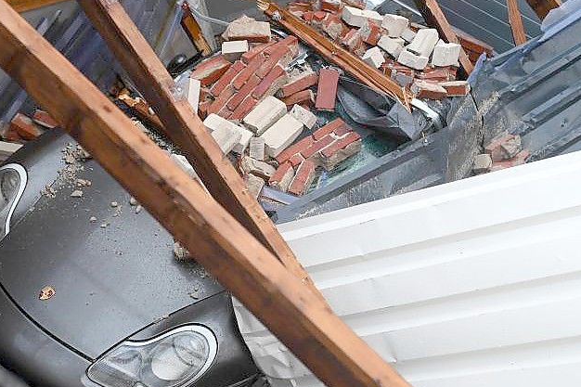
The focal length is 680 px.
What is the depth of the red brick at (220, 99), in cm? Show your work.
Edge pixels: (232, 85), (211, 113)
Physical size ≈ 18.1 cm
Apparent size = √((232 - 211)² + (113 - 85)²) = 35 px
Depth = focal length · physical size / apparent size = 680 · 18.1 / 35 = 351.7 cm
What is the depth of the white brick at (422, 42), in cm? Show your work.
Edge pixels: (434, 28), (418, 55)
Physical size ≈ 18.1 cm
Apparent size = √((434 - 418)² + (55 - 28)²) = 31 px
Depth = focal length · physical size / apparent size = 680 · 18.1 / 31 = 397.0 cm
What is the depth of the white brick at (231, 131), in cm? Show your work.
Edge pixels: (203, 123), (248, 145)
Physical size ≈ 24.8 cm
Apparent size = √((248 - 203)² + (145 - 123)²) = 50 px
Depth = focal length · physical size / apparent size = 680 · 24.8 / 50 = 337.3 cm
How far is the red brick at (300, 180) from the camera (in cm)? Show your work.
Edge pixels: (311, 161), (295, 195)
Physical size ≈ 17.9 cm
Apparent size = √((311 - 295)² + (195 - 161)²) = 38 px
Depth = focal length · physical size / apparent size = 680 · 17.9 / 38 = 320.3 cm
